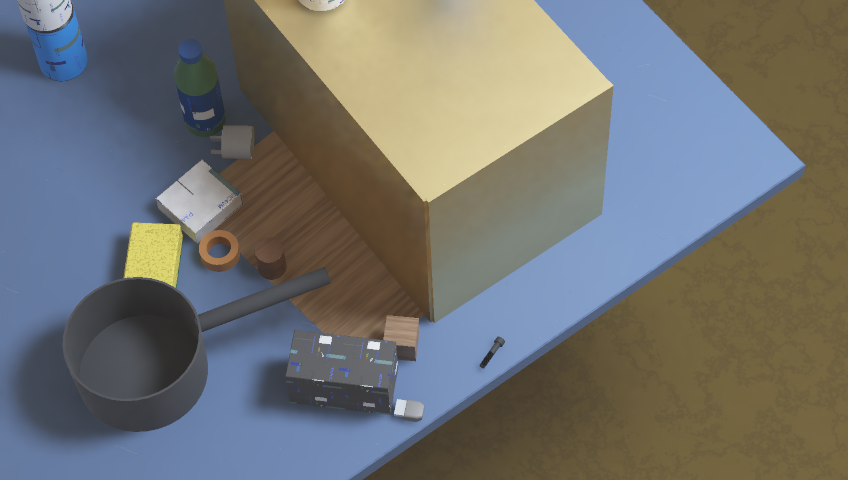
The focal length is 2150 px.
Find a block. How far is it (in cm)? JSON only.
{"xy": [403, 335], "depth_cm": 267.5}
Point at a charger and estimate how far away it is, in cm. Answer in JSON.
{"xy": [235, 142], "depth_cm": 283.2}
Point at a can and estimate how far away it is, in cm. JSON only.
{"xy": [60, 50], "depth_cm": 286.0}
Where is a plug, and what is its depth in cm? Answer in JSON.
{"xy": [409, 410], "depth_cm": 265.4}
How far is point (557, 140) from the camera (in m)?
2.554
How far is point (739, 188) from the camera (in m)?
2.814
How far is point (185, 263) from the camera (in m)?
2.781
